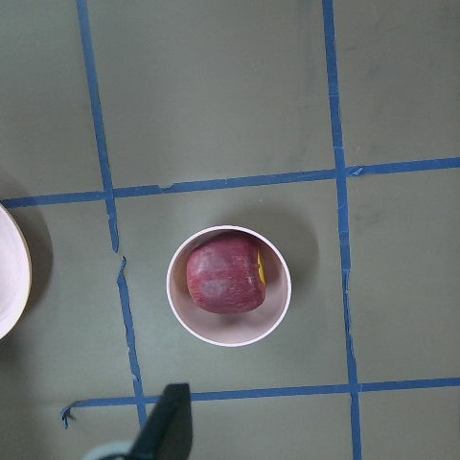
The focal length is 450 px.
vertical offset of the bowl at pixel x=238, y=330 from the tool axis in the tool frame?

The gripper should go 7.2cm down.

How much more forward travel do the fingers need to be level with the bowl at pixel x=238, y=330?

Looks like 28.5cm.

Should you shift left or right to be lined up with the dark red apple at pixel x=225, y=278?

The dark red apple at pixel x=225, y=278? left.

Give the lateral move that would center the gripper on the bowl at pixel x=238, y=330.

Looks like 6.7cm to the left.

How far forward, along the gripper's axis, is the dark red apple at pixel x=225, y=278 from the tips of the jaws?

24.0cm in the pointing direction.

